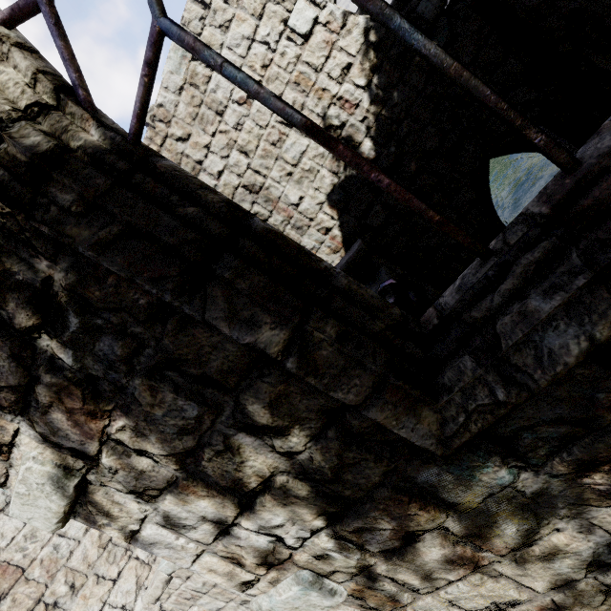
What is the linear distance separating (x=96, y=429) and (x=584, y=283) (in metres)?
2.08

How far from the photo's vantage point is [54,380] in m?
1.40

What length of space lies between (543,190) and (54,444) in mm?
2493

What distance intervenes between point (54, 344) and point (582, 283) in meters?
1.95

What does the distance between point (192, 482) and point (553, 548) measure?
1.85m

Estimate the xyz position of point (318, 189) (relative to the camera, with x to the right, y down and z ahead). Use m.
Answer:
(0.26, -2.33, 6.15)

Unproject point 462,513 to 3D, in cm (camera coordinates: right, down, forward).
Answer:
(75, 99, 146)

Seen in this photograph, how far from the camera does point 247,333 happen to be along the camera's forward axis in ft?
3.58

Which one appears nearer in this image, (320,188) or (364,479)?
(364,479)

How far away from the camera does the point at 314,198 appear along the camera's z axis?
6227 millimetres

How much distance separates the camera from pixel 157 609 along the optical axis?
559cm

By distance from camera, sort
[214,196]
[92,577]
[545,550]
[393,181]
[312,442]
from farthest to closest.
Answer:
[92,577]
[545,550]
[312,442]
[214,196]
[393,181]

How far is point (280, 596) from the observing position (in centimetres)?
195

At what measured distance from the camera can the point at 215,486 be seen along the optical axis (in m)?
1.61

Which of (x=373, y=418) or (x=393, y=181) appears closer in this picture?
(x=393, y=181)

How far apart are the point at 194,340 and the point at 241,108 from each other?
19.4 feet

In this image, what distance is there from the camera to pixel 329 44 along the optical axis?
5141 millimetres

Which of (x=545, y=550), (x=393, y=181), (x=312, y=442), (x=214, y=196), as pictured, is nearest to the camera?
(x=393, y=181)

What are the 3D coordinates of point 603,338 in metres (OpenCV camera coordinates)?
(0.92, 0.10, 0.94)

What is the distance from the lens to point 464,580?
5.67 feet

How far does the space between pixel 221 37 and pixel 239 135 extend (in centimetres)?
148

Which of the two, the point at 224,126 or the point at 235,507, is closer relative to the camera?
the point at 235,507

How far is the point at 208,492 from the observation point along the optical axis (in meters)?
1.63
